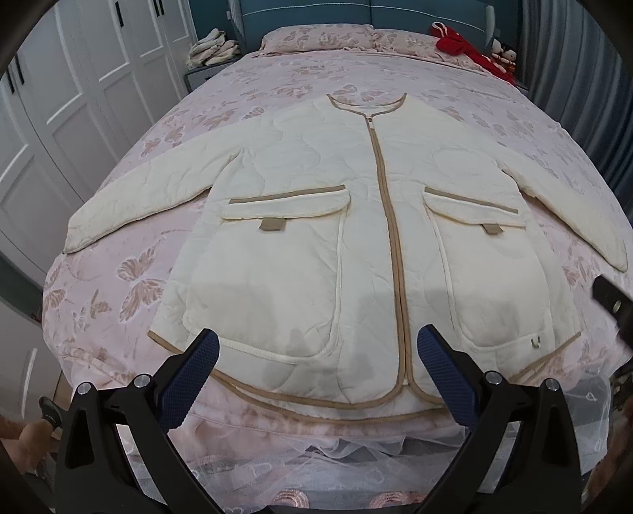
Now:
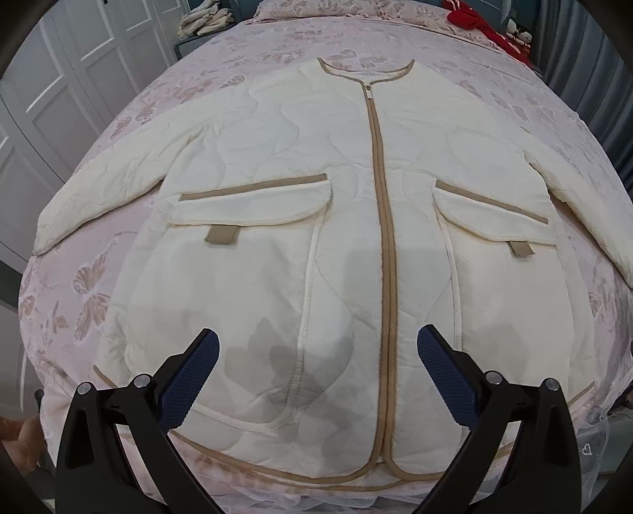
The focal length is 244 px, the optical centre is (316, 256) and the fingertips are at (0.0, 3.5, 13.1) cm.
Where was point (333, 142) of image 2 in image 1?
[347, 162]
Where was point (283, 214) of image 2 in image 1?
[317, 209]
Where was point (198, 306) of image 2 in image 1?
[256, 275]
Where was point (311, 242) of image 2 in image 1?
[339, 228]
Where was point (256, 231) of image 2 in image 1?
[298, 222]
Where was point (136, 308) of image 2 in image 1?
[198, 281]
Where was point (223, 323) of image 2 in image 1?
[278, 284]
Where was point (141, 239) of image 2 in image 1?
[198, 230]
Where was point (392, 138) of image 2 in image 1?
[390, 158]
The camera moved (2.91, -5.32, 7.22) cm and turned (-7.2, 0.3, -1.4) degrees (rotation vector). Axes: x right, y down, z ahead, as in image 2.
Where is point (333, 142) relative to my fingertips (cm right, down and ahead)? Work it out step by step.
In image 1: (347, 162)
Lens distortion: too large to triangulate
Depth by eye ~ 25.3 cm
Right of the camera ~ 2.0 cm
Down from the camera ~ -12.9 cm
From the fingertips = (right, down, depth) - fingertips = (2.0, -12.9, 25.3) - (0.0, 3.5, 13.1) = (2.0, -16.4, 12.2) cm
Would the fingertips close on that exact spot? no
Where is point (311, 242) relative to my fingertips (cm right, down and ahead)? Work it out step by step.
In image 1: (339, 228)
Lens distortion: small
Without the rotation = (339, 228) rotated by (7.2, -0.3, 1.4) degrees = (339, 197)
Shift in y = 197 - 242 = -45 px
Pixels from centre = 197 - 256 = -59 px
Depth = (focal length * move down - pixels from centre * move ahead) / shift = (244 * (-5.32) - (-59) * 7.22) / (-45) = (-1298.08 - (-425.98)) / (-45) = -872.1 / (-45) = 19.4 cm
Right of the camera = (x - centre x) * depth / focal length = (311 - 316) * 19.4 / 244 = -0.4 cm
Down from the camera = (y - centre y) * depth / focal length = (242 - 256) * 19.4 / 244 = -1.1 cm
From the fingertips = (right, down, depth) - fingertips = (-0.4, -1.1, 19.4) - (0.0, 3.5, 13.1) = (-0.4, -4.6, 6.3) cm
Would the fingertips close on that exact spot? no
